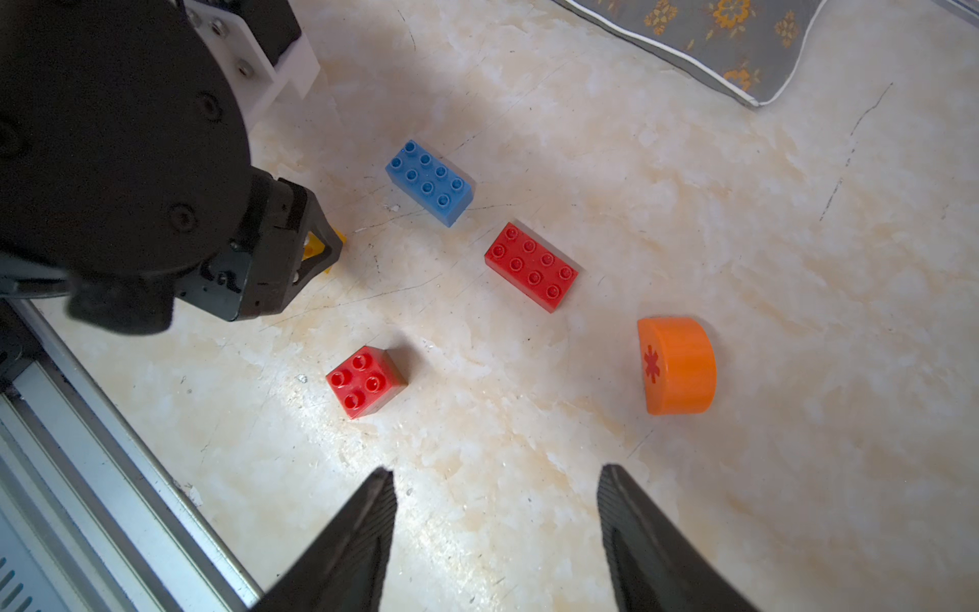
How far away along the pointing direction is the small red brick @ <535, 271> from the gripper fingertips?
17.4cm
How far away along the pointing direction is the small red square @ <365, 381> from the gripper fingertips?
10.9cm
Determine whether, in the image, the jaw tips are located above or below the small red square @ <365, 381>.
below
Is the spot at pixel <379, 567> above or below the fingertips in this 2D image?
below
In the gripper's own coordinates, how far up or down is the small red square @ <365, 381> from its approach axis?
down 5.1cm
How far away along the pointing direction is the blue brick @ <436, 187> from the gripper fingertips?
21.5cm
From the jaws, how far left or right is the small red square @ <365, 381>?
left 8.2cm
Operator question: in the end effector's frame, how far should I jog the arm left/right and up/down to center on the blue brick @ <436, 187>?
left 4.6cm and up 4.2cm
